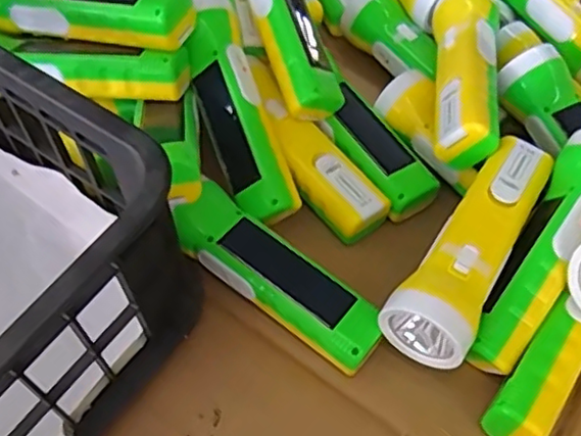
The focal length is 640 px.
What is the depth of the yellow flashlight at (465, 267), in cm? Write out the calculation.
Edge pixels: (520, 139), (410, 359)
Real size ≈ 15.7 cm
Size in pixels = √((520 − 410)² + (359 − 139)²) = 246 px
Distance from the camera = focal length × real size / size in pixels = 640 × 15.7 / 246 = 40.8 cm
